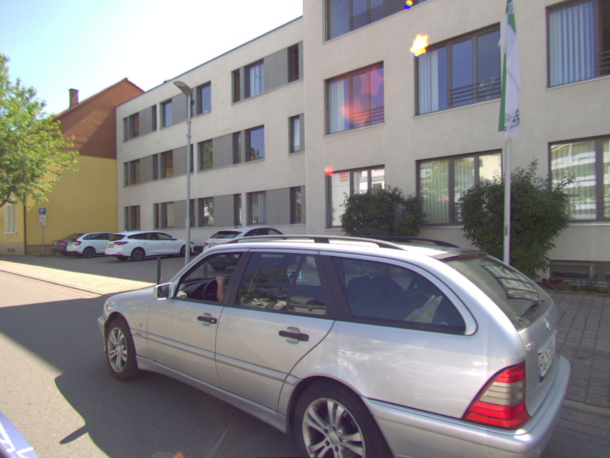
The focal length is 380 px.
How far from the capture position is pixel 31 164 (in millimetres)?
20503

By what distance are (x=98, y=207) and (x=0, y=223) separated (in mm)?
7795

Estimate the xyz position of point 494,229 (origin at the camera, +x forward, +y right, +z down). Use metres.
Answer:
(8.53, 4.19, 0.02)

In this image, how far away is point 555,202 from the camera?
798 cm

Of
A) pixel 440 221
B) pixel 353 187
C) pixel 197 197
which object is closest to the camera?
pixel 440 221

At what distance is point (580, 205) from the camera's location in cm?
935

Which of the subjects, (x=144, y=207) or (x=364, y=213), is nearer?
(x=364, y=213)

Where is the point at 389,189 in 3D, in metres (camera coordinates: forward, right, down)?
(11.86, 2.61, -1.21)

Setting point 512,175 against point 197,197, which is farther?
point 197,197

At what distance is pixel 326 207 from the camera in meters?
13.6

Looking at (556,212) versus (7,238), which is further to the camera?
(7,238)

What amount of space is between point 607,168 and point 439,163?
3.95 m

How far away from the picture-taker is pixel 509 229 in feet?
26.0

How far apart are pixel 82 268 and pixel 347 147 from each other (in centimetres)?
1238

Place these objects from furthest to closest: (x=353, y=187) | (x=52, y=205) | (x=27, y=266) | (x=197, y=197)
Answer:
(x=52, y=205) → (x=197, y=197) → (x=27, y=266) → (x=353, y=187)

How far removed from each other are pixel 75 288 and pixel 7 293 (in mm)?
1503

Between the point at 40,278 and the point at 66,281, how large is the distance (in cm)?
166

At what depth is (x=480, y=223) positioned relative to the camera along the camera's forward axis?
888 cm

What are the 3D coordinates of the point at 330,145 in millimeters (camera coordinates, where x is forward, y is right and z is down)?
(13357, 880, -2825)

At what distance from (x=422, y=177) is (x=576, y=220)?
13.4 feet

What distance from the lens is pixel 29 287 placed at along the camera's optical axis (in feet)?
35.8

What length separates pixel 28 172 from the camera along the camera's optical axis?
2133 cm

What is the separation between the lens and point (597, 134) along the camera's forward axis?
8857 mm
